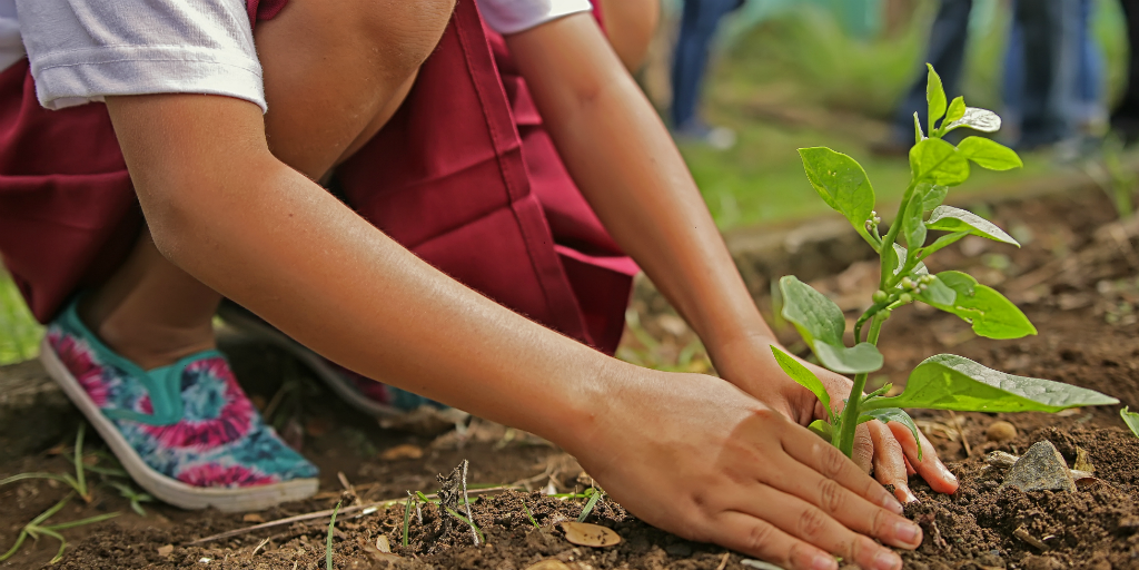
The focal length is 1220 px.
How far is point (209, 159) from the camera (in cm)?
49.3
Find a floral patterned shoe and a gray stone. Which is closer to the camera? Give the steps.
Floral patterned shoe: pixel (177, 423), depth ~ 68.4 cm
Gray stone: pixel (1040, 471), depth ~ 55.8 cm
Comparison: 55.8 < 68.4
Closer to the camera: gray stone
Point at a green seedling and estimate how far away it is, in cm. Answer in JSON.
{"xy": [914, 285], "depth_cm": 49.2}
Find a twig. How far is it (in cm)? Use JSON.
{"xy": [327, 514], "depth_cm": 63.3}
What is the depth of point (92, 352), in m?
0.695
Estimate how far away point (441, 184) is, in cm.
66.1
